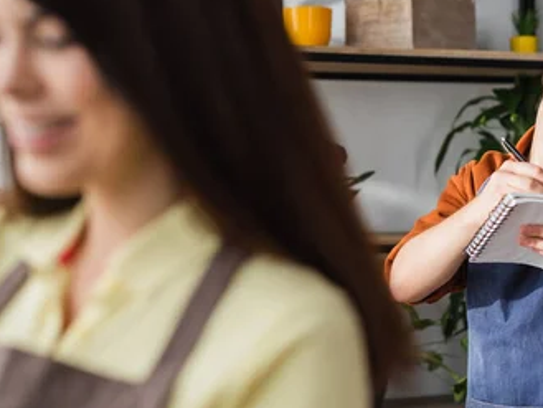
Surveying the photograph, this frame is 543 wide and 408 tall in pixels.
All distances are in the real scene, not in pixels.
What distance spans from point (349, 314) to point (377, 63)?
7.88 feet

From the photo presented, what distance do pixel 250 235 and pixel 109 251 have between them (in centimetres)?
10

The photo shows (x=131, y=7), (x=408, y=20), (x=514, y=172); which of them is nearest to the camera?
(x=131, y=7)

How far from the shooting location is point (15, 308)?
0.72 meters

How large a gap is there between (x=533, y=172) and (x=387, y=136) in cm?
150

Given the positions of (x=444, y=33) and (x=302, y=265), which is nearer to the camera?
(x=302, y=265)

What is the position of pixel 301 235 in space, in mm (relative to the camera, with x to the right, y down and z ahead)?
(16, 16, 653)

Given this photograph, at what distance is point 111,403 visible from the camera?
0.63 m

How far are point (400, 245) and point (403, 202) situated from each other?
1284 mm

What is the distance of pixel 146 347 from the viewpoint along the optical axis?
2.11 ft

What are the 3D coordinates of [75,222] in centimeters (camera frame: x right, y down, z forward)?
(-12, 1, 75)

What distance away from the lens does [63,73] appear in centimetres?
59

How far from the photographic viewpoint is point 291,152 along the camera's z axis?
637mm

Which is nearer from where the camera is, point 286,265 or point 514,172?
point 286,265

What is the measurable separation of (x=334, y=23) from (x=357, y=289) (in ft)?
8.82

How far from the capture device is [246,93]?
0.61 metres

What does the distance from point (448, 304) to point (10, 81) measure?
2.88 m

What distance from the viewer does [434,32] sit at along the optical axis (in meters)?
3.04

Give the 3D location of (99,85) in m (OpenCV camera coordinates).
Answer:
(-0.08, -0.06, 0.59)

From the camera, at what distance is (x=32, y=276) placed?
727 mm

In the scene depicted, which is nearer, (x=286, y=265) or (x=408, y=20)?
(x=286, y=265)

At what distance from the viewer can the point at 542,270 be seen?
2.01 m

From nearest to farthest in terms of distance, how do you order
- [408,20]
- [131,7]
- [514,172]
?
1. [131,7]
2. [514,172]
3. [408,20]
